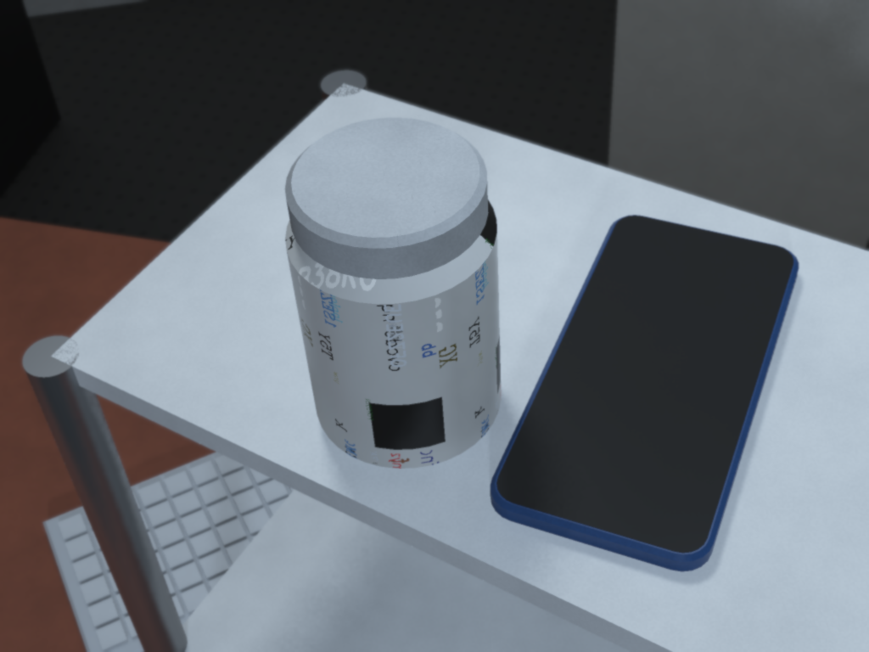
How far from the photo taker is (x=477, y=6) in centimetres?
283.2

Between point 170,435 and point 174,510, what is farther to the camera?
point 170,435

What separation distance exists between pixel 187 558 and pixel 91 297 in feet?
0.976

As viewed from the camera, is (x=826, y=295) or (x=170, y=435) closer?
(x=826, y=295)

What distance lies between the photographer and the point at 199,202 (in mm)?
2404

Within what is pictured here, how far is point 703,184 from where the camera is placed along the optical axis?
86.80 inches

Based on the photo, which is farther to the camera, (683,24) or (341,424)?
(683,24)

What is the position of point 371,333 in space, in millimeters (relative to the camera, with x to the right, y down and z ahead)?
(-17, 2, 349)

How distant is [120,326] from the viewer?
1.477 feet

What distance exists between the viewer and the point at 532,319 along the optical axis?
441mm

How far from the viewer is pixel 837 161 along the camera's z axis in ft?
6.887

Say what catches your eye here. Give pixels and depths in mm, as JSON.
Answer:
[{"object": "phone", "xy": [649, 393], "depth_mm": 404}]

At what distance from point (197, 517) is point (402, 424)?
521 millimetres

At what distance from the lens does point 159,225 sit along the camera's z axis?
236.3cm

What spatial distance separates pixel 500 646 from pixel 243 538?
1.056 feet

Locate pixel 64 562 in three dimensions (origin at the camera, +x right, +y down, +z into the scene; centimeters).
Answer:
(-24.8, 15.8, 84.8)

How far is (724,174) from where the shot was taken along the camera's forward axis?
2178 millimetres

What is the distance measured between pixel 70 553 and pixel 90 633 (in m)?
0.065
